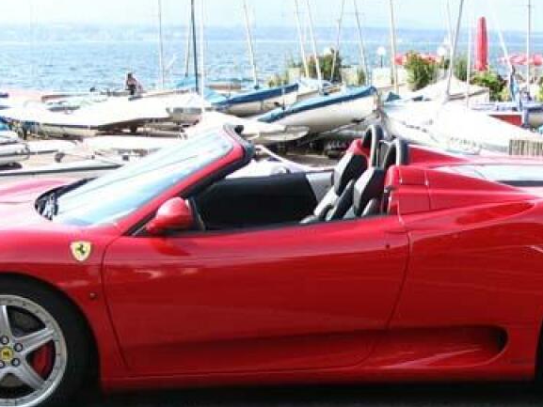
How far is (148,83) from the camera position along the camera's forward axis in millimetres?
70792

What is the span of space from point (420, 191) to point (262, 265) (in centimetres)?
82

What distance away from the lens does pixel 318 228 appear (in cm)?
524

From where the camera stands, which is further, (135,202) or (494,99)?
(494,99)

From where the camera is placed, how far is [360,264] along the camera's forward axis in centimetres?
512

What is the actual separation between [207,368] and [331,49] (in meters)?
29.5

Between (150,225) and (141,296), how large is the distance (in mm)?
321

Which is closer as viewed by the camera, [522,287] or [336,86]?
[522,287]

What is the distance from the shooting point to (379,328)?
5.18 m

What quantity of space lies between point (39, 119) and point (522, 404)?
23.1 m

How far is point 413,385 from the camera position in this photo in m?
5.66

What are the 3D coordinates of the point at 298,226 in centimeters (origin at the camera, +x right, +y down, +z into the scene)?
(12, 10, 524)

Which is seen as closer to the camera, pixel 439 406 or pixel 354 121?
pixel 439 406

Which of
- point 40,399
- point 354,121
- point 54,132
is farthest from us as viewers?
point 54,132

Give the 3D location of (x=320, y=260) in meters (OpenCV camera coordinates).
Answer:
(0.21, 0.25, 5.11)

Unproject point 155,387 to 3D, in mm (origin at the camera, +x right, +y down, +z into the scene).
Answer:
(-506, 808, 5192)

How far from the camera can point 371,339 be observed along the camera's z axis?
17.1 ft

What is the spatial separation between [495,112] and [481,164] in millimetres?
17983

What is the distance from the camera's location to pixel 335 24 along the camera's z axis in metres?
34.1

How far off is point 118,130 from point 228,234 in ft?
72.5

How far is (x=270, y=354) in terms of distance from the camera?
5.17 metres

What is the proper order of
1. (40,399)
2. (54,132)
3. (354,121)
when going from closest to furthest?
(40,399)
(354,121)
(54,132)

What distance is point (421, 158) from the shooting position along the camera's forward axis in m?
5.66
